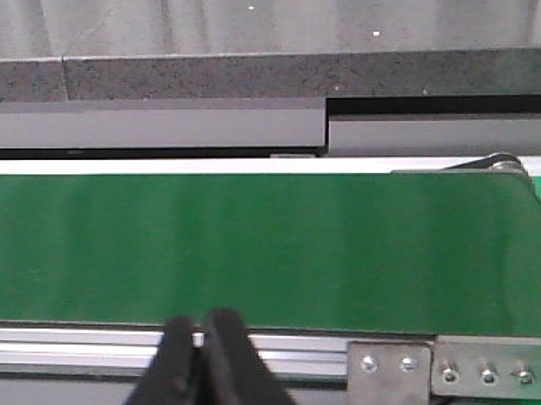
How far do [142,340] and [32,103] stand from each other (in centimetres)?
37.3

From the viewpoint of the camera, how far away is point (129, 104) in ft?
2.040

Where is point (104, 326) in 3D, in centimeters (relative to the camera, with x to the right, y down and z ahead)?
(-7.5, 5.6, 31.7)

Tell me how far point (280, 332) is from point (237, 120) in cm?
34.7

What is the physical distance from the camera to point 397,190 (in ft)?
1.364

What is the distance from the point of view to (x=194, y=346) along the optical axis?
10.1 centimetres

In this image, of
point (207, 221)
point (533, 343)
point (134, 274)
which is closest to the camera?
point (533, 343)

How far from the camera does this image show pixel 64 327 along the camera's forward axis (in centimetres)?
31.7

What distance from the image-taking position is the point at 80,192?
42.7 centimetres

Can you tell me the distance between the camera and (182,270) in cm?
35.2

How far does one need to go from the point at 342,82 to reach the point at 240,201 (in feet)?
0.718

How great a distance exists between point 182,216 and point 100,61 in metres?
0.253

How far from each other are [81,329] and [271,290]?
0.090 m

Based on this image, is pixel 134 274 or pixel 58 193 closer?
pixel 134 274

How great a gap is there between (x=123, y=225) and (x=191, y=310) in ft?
0.297

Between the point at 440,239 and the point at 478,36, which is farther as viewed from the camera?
the point at 478,36

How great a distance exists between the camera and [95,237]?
1.251ft

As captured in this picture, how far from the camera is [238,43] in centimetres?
61.5

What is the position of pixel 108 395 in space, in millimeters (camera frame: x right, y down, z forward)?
(-87, 104, 379)

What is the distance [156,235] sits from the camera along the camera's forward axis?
0.381m

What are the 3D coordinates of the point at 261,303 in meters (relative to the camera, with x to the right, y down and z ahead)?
(-0.004, 0.046, 0.326)

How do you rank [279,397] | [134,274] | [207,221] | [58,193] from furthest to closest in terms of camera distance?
[58,193]
[207,221]
[134,274]
[279,397]
